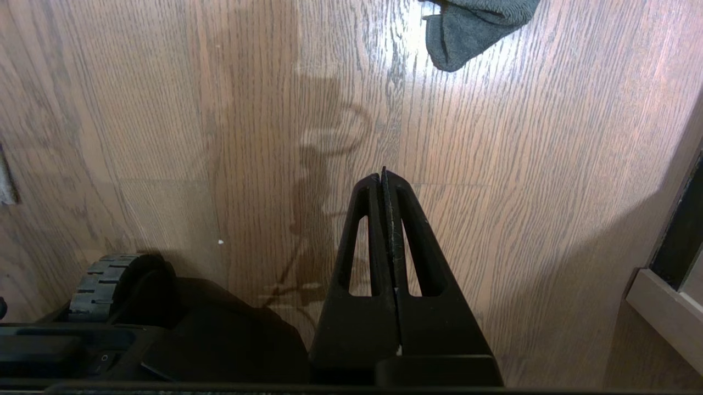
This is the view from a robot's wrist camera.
Question: Quick one: depth of point (x=184, y=343)? A rough figure will do.
Answer: 372mm

Question: If I'm looking through this camera, how far away is point (x=181, y=171)? A rough figure will do.
Answer: 472mm

Question: Distance from point (x=187, y=135) to point (x=181, y=171)? A rough figure will do.
Answer: 52mm

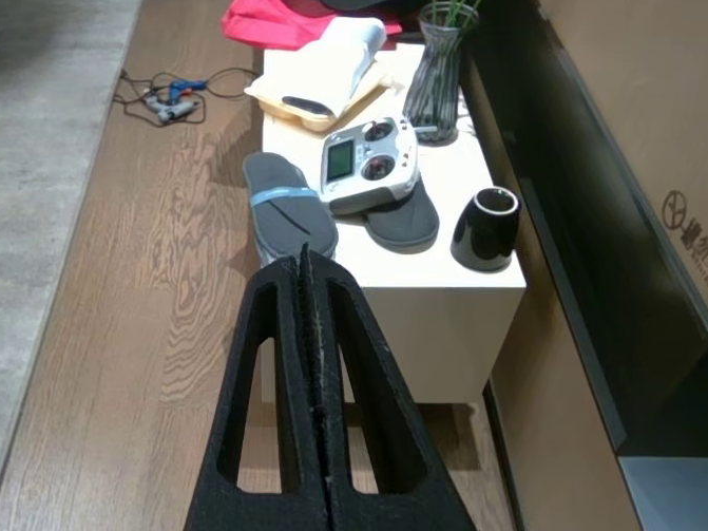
Question: Quick one: depth of point (x=222, y=3)? A rough figure will do.
Answer: 2456mm

Question: If I'm looking through this camera, how far away is point (x=610, y=423)? A rough figure will do.
Answer: 894mm

Question: Distance from point (x=427, y=246) to point (x=542, y=202)? A rough figure will do.
Answer: 223mm

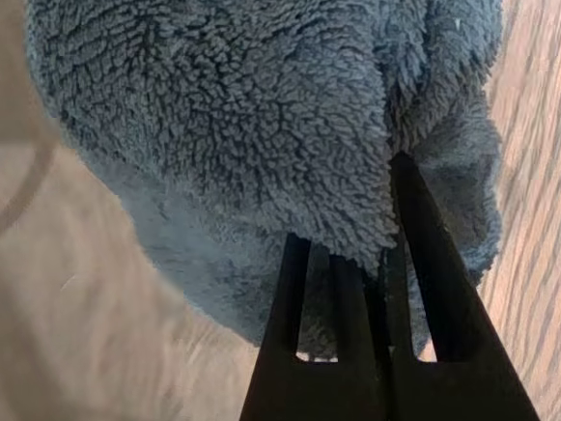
Question: Quick one: depth of point (x=95, y=329)? A rough figure will do.
Answer: 280mm

Question: If I'm looking through this camera, how far away is point (x=21, y=237)? A rough figure will do.
Answer: 246mm

Question: Distance from point (x=177, y=388) to point (x=95, y=329)? A rough figure will do.
Answer: 54mm

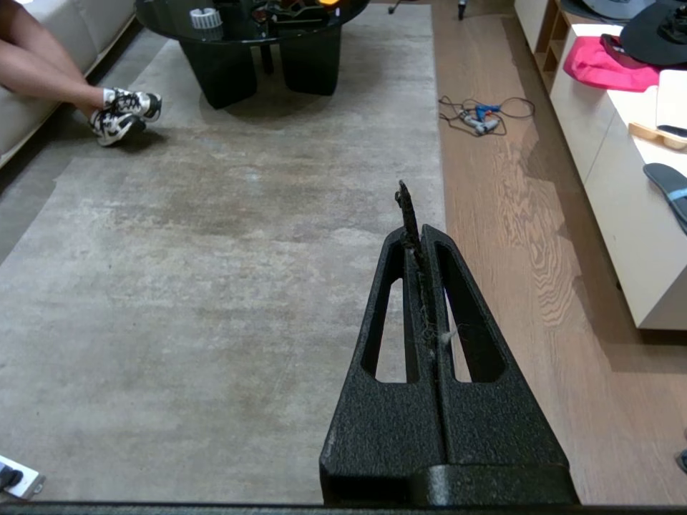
Question: Quick one: depth of point (x=28, y=337)? A rough figure will do.
Answer: 1354mm

Question: If I'm looking through this camera, how far away is point (x=685, y=401)? A rough figure will do.
Answer: 1109mm

Question: Distance from point (x=446, y=69) to point (x=37, y=123)? A rough figure will do.
Answer: 1791mm

